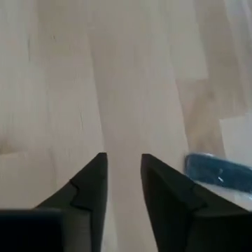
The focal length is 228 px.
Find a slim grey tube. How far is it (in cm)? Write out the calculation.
Location: (230, 176)
Endpoints: (227, 188), (234, 162)
Size in the image = sqrt((234 - 227)**2 + (188 - 162)**2) = 27 px
Real size ~ 3.0 cm
Depth = focal length * real size / size in the image = 228 * 3.0 / 27 = 25.3 cm
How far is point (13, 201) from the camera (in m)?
0.184
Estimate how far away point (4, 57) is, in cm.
19.9
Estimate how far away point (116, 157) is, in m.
0.216
